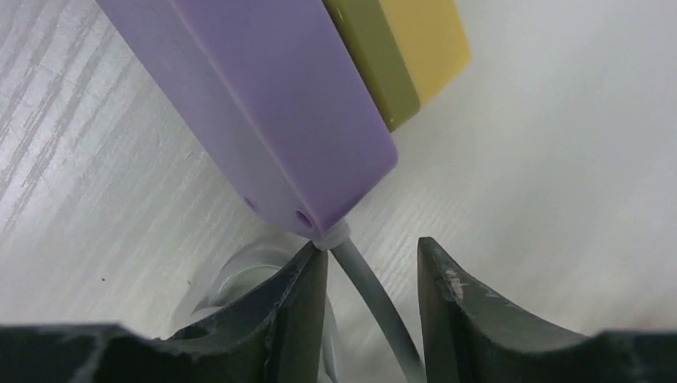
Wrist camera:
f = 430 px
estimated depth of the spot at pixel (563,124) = 18.0 centimeters
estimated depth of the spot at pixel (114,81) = 13.3 centimeters
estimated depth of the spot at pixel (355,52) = 11.1 centimeters
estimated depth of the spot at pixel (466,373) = 6.8 centimeters
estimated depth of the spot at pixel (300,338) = 9.1 centimeters
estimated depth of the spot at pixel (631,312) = 22.9 centimeters
